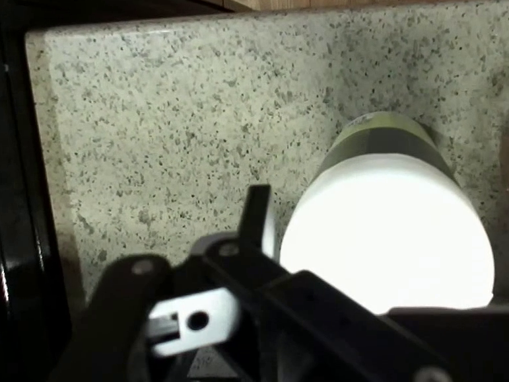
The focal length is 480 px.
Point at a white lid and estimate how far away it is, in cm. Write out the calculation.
Location: (385, 233)
Opposite edges: (306, 191), (492, 283)
Apparent span = √((492 − 306)² + (283 − 191)²) = 208 px
True span ≈ 8.3 cm
Distance = focal length × true span ÷ apparent span = 480 × 8.3 ÷ 208 = 19.2 cm
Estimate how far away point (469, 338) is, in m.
0.090
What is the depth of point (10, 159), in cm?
39.8
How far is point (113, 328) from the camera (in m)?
0.089
